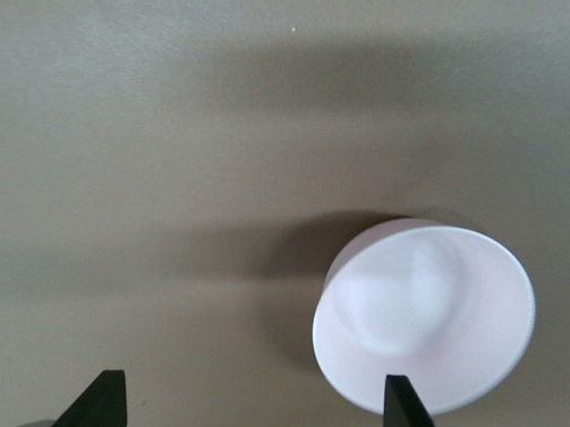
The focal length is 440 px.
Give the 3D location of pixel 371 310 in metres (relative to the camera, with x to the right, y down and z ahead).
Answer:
(0.054, 0.061, 0.271)

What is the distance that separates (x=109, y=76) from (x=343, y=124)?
12.4 centimetres

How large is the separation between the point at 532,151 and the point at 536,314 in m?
0.11

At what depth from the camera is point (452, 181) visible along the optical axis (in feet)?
0.82

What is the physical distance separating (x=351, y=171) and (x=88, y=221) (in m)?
0.15

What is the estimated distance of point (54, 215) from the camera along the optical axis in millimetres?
247

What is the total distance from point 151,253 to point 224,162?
70 millimetres

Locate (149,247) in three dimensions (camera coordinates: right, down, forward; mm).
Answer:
(-79, 20, 255)

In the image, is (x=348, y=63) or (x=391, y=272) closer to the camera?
(x=348, y=63)

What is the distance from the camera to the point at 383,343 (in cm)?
27.8

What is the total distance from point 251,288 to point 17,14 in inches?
7.33

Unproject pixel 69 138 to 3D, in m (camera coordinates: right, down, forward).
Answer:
(-0.115, -0.040, 0.234)

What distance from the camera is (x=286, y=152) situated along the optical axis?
0.792 ft

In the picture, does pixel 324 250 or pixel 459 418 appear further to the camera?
pixel 459 418

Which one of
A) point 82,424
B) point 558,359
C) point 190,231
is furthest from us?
point 558,359

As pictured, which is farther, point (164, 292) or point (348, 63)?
point (164, 292)

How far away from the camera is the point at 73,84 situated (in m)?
0.23

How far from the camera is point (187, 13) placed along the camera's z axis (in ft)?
0.72

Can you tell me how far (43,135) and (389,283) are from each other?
212mm

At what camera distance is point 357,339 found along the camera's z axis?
10.86 inches

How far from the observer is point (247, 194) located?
24.8 cm

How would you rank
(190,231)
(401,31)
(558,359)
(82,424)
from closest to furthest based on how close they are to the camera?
(82,424), (401,31), (190,231), (558,359)

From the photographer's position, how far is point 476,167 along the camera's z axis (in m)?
0.25
